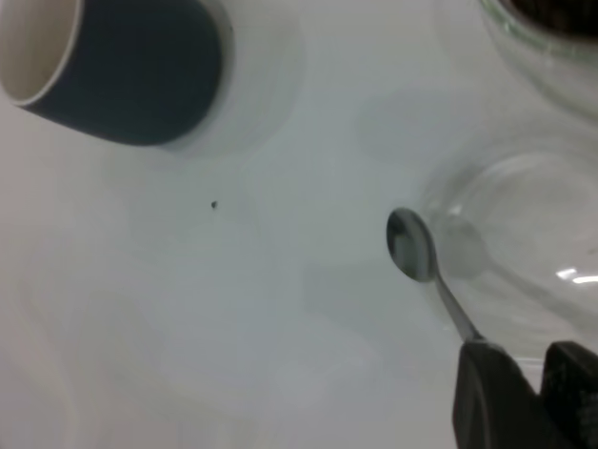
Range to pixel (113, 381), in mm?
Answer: Maybe 358 millimeters.
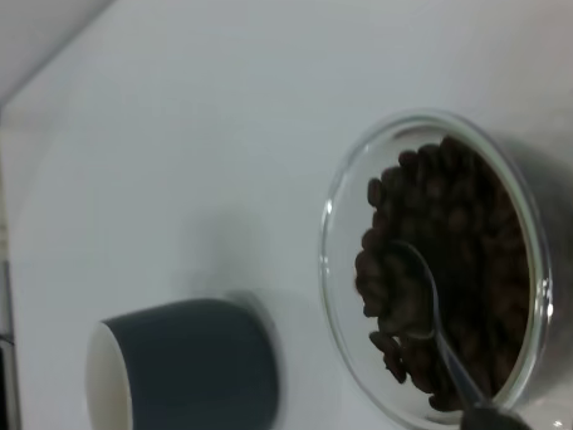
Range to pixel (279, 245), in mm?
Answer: Maybe 411 millimeters.
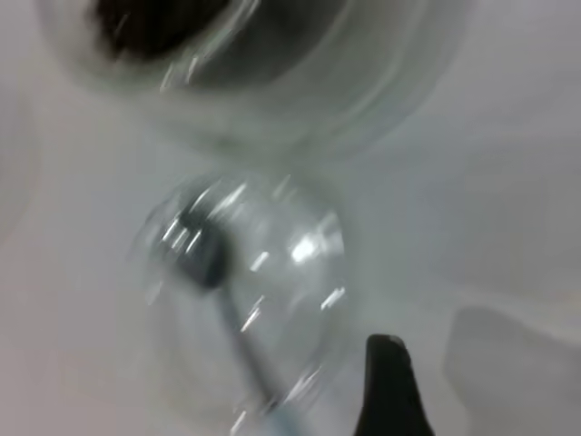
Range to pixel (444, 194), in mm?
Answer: Maybe 172 millimeters.
